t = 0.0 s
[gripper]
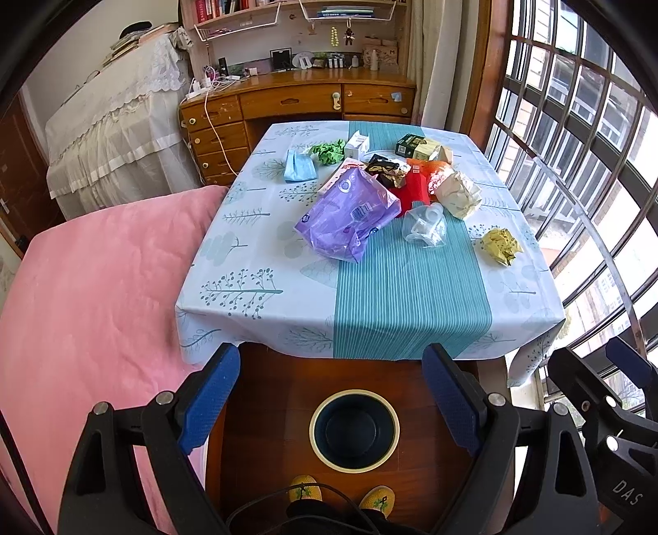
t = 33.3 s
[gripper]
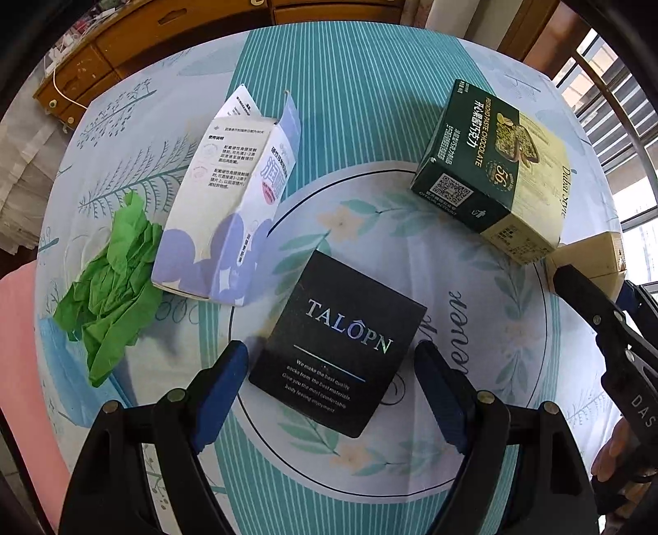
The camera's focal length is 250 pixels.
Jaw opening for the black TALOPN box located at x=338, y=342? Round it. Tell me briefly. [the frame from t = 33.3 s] Something like 6 cm.
